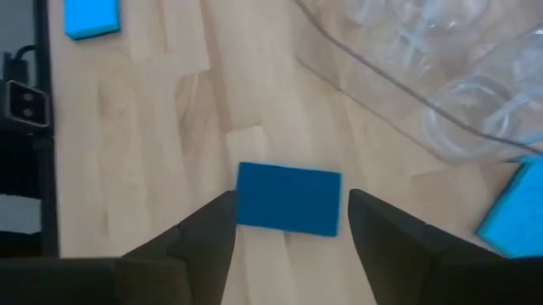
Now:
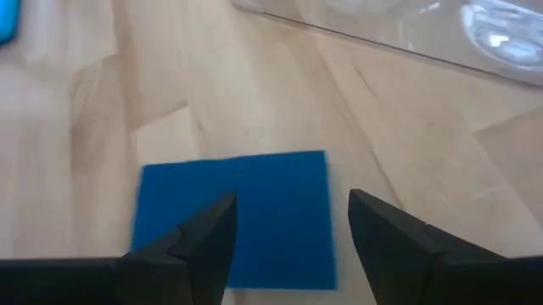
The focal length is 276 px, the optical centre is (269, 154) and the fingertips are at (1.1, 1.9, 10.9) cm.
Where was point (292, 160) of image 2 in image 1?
[324, 176]
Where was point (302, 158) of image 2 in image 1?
[329, 175]
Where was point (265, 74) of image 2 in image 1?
[312, 116]
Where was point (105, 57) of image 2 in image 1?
[201, 71]
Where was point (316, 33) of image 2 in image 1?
[346, 96]
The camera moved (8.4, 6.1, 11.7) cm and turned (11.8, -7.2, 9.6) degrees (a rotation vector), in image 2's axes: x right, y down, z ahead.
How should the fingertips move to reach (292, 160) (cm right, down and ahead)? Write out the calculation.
Match in image 1: (324, 176)
Lens distortion: small
With the camera's turn undone = (324, 176) rotated by (-11.8, 7.2, -9.6) degrees = (372, 223)
Shift in x = 372 - 292 = 80 px
Pixels from centre = 372 - 269 = 103 px
Depth = (focal length · move right - pixels from centre · move ahead) / shift = (276 · 8.4 - 103 · 11.7) / 80 = (2318.4 - 1205.1) / 80 = 1113.3 / 80 = 13.9 cm
Right of the camera = (x - centre x) · depth / focal length = (292 - 269) · 13.9 / 276 = 1.2 cm
Down from the camera = (y - centre y) · depth / focal length = (160 - 154) · 13.9 / 276 = 0.3 cm
From the fingertips = (right, down, depth) - fingertips = (1.2, 0.3, 13.9) - (1.1, 1.9, 10.9) = (0.1, -1.6, 3.0) cm
If I closed now, would that point be between the fingertips? no
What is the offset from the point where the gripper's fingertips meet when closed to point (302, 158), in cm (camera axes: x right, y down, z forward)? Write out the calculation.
Match in image 1: (329, 175)
Lens distortion: small
With the camera's turn undone = (329, 175) rotated by (-11.8, 7.2, -9.6) degrees = (377, 221)
Shift in x = 377 - 302 = 75 px
Pixels from centre = 377 - 269 = 108 px
Depth = (focal length · move right - pixels from centre · move ahead) / shift = (276 · 8.4 - 108 · 11.7) / 75 = (2318.4 - 1263.6) / 75 = 1054.8 / 75 = 14.1 cm
Right of the camera = (x - centre x) · depth / focal length = (302 - 269) · 14.1 / 276 = 1.7 cm
Down from the camera = (y - centre y) · depth / focal length = (158 - 154) · 14.1 / 276 = 0.2 cm
From the fingertips = (right, down, depth) - fingertips = (1.7, 0.2, 14.1) - (1.1, 1.9, 10.9) = (0.6, -1.7, 3.2) cm
If I closed now, would that point be between the fingertips? no
